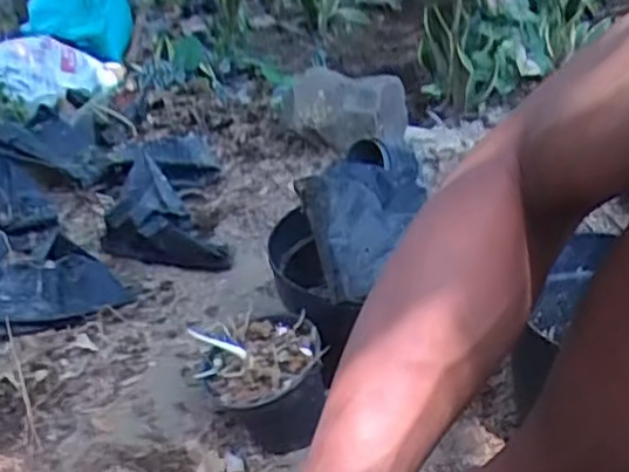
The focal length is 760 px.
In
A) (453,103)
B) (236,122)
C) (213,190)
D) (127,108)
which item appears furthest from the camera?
(453,103)

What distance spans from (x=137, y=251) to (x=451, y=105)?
1.238 meters

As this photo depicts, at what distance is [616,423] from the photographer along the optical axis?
0.409 m

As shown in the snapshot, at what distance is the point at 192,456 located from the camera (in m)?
0.741

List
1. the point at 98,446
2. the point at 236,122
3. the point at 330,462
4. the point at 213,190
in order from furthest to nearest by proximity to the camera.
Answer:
the point at 236,122 → the point at 213,190 → the point at 98,446 → the point at 330,462

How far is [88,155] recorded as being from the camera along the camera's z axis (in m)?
1.390

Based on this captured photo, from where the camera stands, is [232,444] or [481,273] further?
[232,444]

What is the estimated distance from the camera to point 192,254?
109.7 cm

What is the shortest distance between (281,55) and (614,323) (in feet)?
8.172

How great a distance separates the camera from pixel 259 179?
4.423ft

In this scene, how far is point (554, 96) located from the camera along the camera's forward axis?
36.7 cm

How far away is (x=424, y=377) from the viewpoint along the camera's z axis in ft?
1.222

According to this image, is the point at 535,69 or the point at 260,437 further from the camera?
the point at 535,69

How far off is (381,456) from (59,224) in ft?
3.390

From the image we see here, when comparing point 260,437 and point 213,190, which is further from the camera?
point 213,190

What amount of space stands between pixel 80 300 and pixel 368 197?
45.0 cm

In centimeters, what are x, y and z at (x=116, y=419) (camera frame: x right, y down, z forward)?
(-20.5, 19.1, 78.4)

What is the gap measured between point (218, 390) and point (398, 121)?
0.795m

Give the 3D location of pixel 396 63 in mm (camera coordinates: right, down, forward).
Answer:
(271, -568, 2506)

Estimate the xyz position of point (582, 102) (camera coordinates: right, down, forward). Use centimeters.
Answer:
(12.0, -6.0, 33.8)

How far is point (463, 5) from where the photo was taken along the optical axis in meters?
2.406

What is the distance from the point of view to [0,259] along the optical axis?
1114mm

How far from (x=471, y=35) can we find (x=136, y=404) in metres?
1.835
